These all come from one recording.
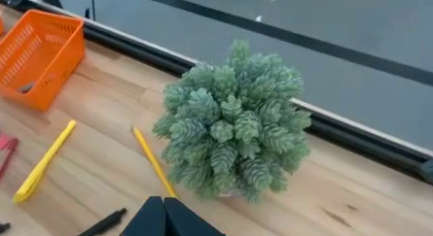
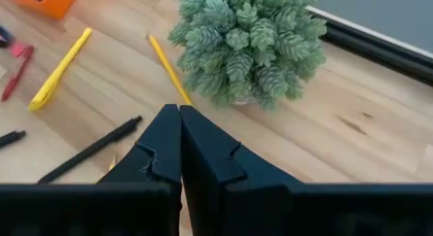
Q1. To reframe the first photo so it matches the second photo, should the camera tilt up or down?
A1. down

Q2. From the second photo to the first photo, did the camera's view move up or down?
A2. up

